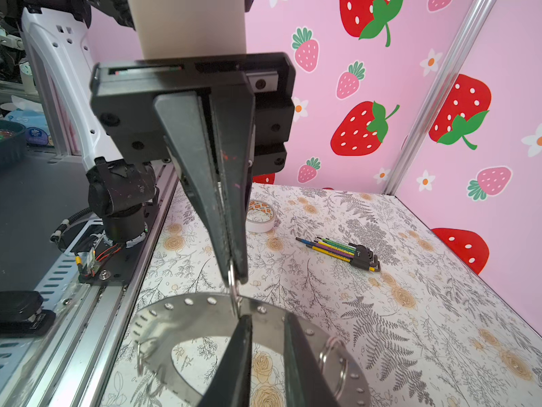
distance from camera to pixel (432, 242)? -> Pixel (432, 242) sits about 61.6 cm away.
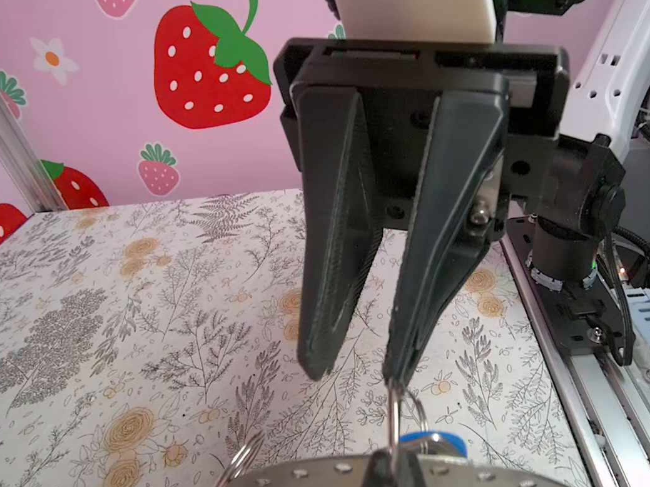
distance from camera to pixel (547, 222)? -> Pixel (547, 222) sits about 37.8 cm away.
